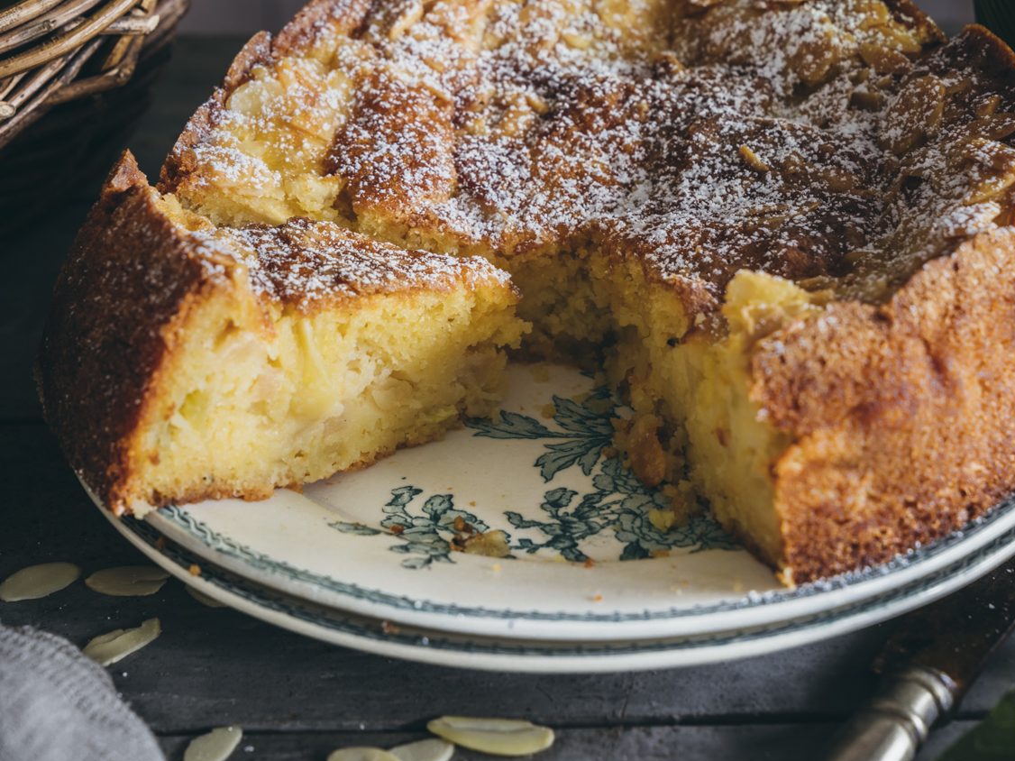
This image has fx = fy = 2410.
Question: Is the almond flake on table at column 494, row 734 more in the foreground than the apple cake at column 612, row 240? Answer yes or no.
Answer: yes

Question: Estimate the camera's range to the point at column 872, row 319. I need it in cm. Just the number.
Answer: 47.9

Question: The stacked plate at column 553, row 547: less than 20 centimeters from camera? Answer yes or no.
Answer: no

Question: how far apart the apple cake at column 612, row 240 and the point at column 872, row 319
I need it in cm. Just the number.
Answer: 8.1

